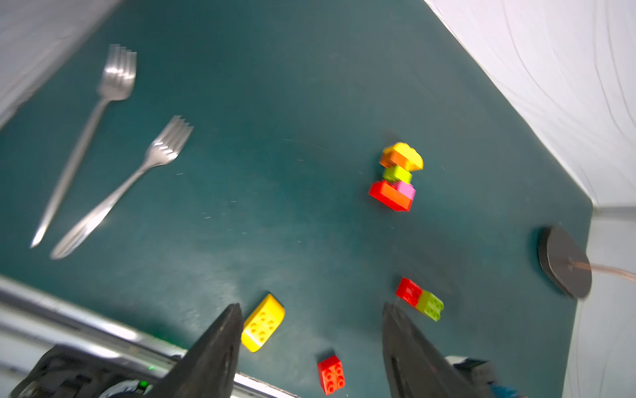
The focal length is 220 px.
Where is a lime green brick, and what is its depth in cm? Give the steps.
Position in the image: (396, 173)
Edges: (384, 172), (411, 175)
Size in pixels = √((411 - 384)² + (175 - 172)²) = 27 px
Real size ≈ 4.4 cm
Distance from the camera = focal length · real size / size in pixels = 220 · 4.4 / 27 = 35.9 cm
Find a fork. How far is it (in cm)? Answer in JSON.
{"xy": [164, 150], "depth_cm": 27.8}
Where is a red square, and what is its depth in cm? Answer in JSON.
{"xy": [330, 368], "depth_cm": 31.4}
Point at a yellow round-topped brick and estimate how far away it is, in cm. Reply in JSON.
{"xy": [416, 163], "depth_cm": 36.9}
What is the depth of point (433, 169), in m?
0.43
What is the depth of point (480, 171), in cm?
47.8
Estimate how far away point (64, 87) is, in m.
0.25
